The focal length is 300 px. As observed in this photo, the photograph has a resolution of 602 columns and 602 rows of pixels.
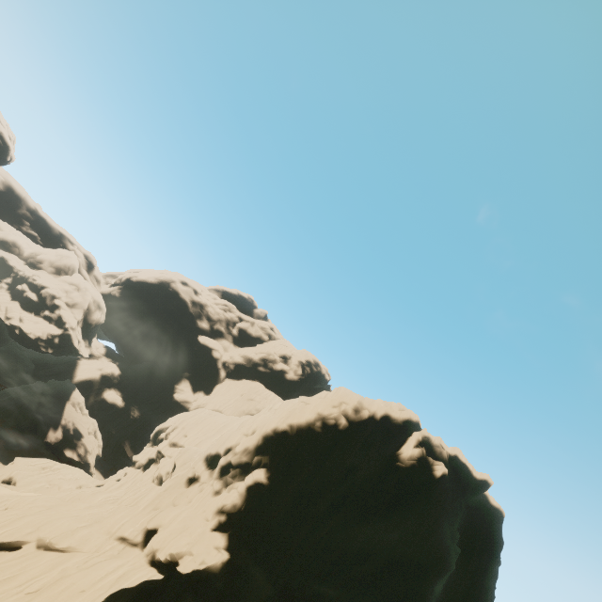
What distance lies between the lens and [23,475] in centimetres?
3634

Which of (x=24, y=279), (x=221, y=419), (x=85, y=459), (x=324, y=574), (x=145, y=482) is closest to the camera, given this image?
(x=324, y=574)

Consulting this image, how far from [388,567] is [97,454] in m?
63.8

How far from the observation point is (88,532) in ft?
74.8

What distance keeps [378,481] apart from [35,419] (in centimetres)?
6141

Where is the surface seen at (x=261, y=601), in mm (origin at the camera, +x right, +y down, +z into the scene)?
(-3031, 23338, 23375)

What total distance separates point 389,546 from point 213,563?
14161 mm

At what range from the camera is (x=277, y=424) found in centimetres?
2702

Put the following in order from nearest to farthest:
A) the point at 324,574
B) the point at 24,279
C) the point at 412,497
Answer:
the point at 412,497, the point at 324,574, the point at 24,279

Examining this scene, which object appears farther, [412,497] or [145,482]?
[145,482]

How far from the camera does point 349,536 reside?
24.7 m

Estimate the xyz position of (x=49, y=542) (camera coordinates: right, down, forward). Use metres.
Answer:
(-17.78, 17.05, 21.27)

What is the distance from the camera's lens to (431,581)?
25797 millimetres

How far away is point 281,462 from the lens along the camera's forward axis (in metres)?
25.6

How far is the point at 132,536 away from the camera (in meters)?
23.5

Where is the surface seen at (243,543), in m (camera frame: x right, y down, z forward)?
(-4.54, 19.00, 23.61)

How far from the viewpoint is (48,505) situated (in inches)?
1045

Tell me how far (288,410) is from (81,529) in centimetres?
1800

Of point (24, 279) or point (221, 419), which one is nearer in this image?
point (221, 419)

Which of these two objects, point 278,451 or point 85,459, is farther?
point 85,459

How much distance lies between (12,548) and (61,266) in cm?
7207

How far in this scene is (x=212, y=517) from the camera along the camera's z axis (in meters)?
24.3

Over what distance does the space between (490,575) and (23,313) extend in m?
83.0
